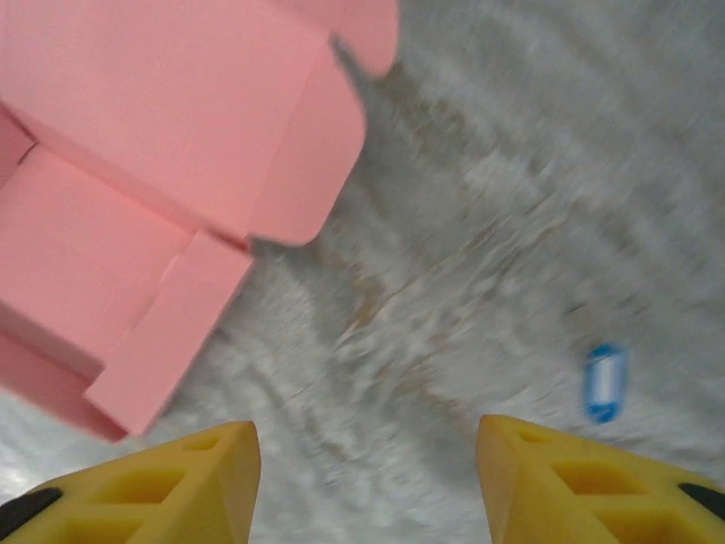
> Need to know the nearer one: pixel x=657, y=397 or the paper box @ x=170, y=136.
the paper box @ x=170, y=136
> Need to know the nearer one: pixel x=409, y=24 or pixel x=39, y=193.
pixel x=39, y=193
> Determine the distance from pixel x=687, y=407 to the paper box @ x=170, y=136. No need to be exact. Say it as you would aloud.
thirty-four centimetres
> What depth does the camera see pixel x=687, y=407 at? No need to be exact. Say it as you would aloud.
twenty-eight centimetres
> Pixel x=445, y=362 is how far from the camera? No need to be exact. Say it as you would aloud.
twenty-seven centimetres
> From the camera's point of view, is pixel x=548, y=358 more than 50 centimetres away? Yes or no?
no
